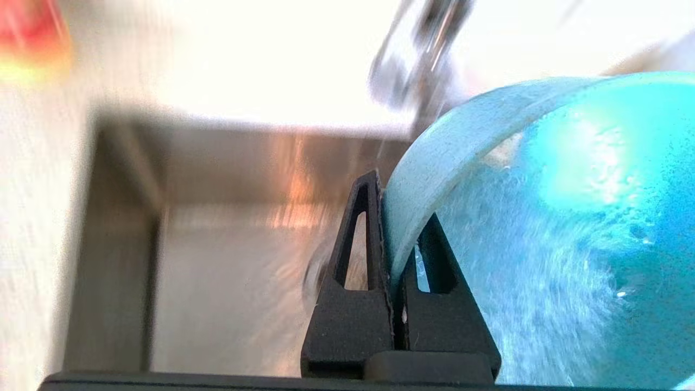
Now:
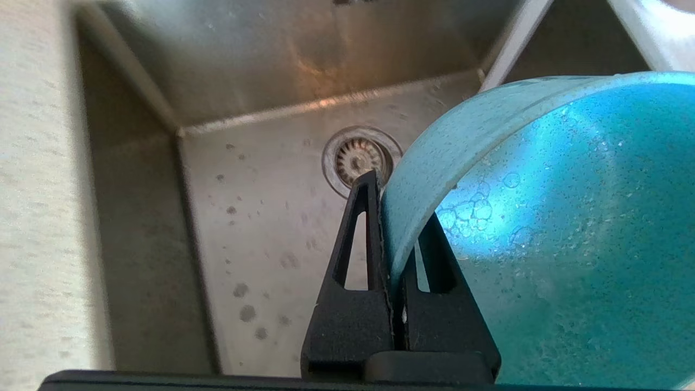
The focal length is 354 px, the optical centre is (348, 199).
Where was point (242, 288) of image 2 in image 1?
out of view
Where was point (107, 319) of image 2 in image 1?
out of view
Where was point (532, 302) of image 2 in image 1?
out of view
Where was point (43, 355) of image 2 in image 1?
out of view
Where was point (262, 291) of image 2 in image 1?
out of view
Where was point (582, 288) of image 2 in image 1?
out of view
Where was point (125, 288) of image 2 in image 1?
out of view
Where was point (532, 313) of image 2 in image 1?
out of view
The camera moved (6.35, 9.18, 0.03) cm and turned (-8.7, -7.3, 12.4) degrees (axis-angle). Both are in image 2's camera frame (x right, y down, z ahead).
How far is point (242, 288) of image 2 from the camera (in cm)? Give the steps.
Match in image 1: out of view, so can't triangulate
Depth ≈ 42.6 cm
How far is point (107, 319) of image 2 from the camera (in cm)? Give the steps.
Match in image 1: out of view, so can't triangulate
Depth ≈ 21.3 cm
